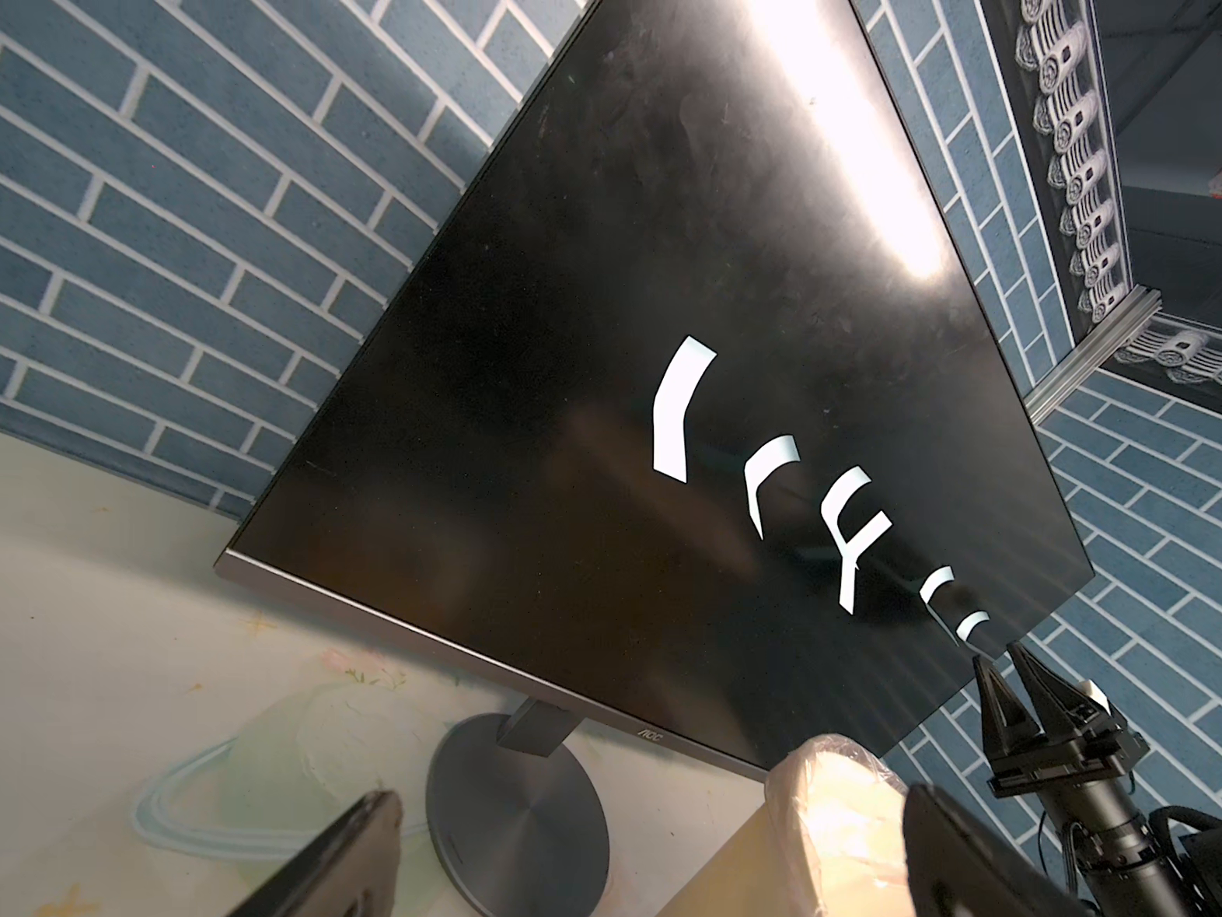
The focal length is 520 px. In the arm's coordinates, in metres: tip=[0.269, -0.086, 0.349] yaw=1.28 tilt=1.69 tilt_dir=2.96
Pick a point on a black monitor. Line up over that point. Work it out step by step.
Black monitor: at (665, 471)
Spot straight below the gripper: below the image
Offset right in the image ≈ 0.006 m
Offset up in the image ≈ 0.213 m
Image right, in the arm's axes = (cos(yaw), sin(yaw)) = (cos(1.28), sin(1.28)) = (0.287, 0.958)
Image up, in the arm's axes = (-sin(yaw), cos(yaw)) = (-0.958, 0.287)
Move = offset right × image right + offset up × image up = 0.006 × (0.287, 0.958) + 0.213 × (-0.958, 0.287) = (-0.202, 0.067) m
New position = tip + move = (0.269, -0.086) + (-0.202, 0.067) = (0.067, -0.019) m
Length of the move = √((-0.202)² + 0.067²) = 0.213 m
Lined up to begin with (within 0.02 m)? 0.213 ≥ 0.02, so no
